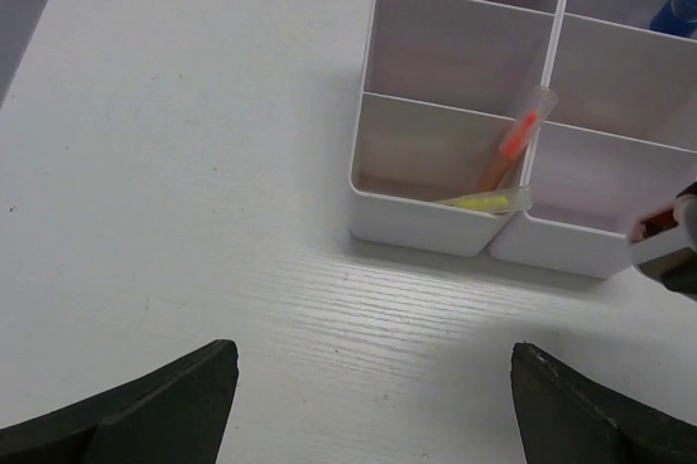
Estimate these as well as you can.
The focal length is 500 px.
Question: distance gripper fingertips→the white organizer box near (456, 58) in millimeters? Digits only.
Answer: 217

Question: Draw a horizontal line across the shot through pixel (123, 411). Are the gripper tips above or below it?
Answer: above

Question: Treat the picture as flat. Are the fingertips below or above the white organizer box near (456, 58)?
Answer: below

